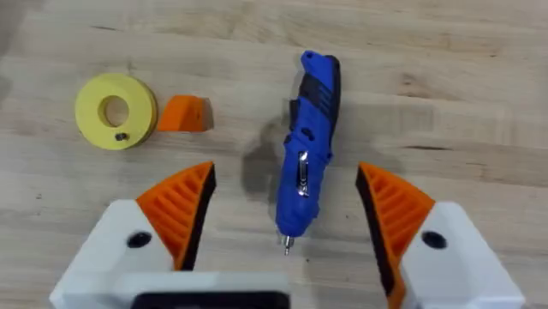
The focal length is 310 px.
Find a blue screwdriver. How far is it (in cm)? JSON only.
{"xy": [309, 147], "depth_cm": 33.3}
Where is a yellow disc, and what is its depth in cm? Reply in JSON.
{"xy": [116, 111], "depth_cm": 37.3}
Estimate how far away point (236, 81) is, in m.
0.371
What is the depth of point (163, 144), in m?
0.377
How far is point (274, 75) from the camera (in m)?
0.370
